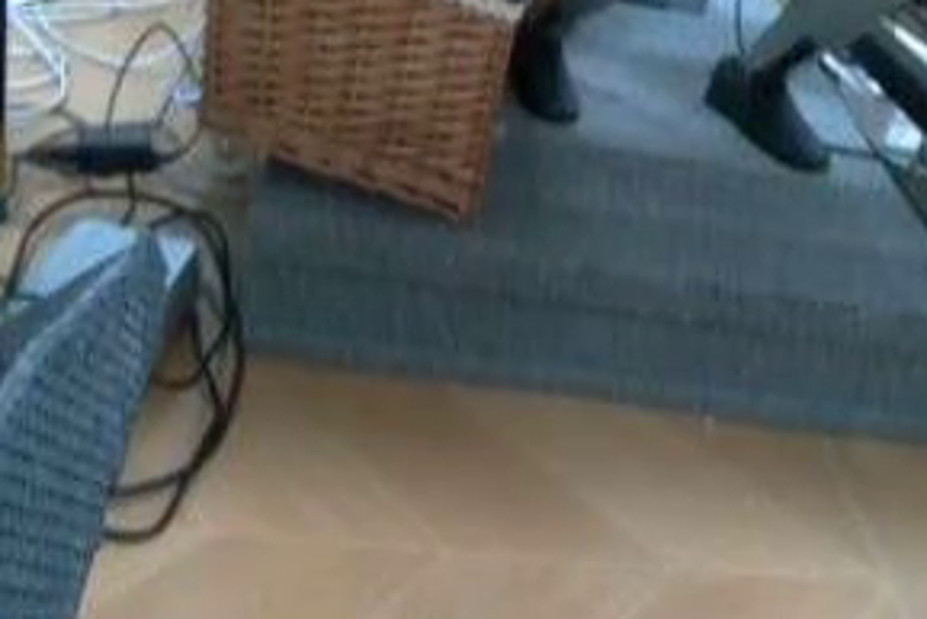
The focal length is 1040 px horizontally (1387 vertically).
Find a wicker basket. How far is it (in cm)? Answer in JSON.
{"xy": [357, 65], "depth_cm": 100.9}
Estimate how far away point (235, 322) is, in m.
1.078
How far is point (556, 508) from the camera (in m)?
0.953
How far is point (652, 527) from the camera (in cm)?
95.1
